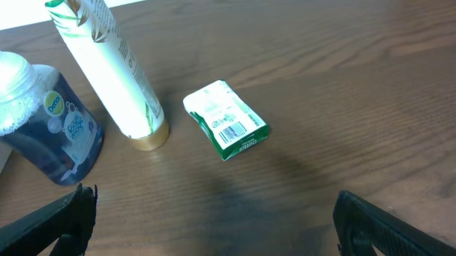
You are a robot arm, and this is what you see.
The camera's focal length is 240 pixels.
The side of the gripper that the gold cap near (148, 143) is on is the left.
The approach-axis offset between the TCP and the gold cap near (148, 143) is 0.152 m.
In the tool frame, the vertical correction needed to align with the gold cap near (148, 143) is 0.058 m down.
